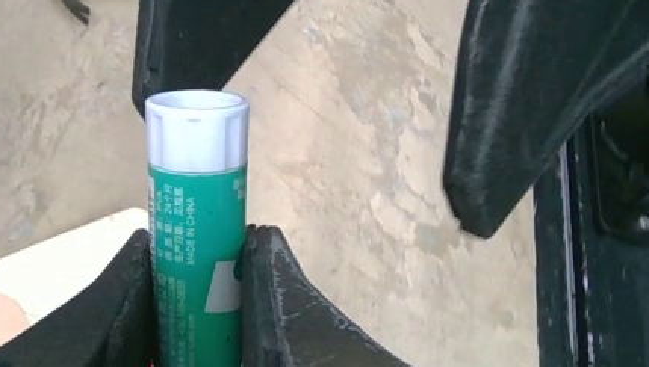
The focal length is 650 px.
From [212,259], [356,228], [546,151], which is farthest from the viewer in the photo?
[356,228]

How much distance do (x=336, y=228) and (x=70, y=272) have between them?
183 millimetres

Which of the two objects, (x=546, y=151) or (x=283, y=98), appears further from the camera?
(x=283, y=98)

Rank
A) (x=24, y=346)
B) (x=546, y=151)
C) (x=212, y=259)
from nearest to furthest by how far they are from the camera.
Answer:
(x=24, y=346)
(x=546, y=151)
(x=212, y=259)

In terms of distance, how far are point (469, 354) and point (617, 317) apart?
12.7 cm

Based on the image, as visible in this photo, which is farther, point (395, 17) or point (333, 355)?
point (395, 17)

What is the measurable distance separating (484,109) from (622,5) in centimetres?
3.7

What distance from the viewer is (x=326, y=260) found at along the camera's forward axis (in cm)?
45.3

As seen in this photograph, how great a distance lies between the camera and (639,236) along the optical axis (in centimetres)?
54.2

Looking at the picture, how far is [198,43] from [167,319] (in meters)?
0.064

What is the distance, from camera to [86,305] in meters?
0.094

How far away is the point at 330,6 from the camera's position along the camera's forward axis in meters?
0.571

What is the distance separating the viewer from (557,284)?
0.510 meters

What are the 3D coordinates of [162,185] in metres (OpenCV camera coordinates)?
(-0.030, 0.000, 0.120)

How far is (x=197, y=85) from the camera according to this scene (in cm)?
13.5

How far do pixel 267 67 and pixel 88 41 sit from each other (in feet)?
0.460

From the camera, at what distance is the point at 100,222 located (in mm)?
407

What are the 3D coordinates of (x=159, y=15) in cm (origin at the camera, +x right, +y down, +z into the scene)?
(-3.3, -3.3, 12.4)

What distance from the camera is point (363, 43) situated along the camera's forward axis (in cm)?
56.4

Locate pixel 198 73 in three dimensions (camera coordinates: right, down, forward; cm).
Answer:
(-2.7, -2.3, 13.5)

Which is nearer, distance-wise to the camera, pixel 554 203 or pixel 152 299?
pixel 152 299

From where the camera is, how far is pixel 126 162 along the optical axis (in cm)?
43.5

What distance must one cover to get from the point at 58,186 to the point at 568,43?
14.90 inches
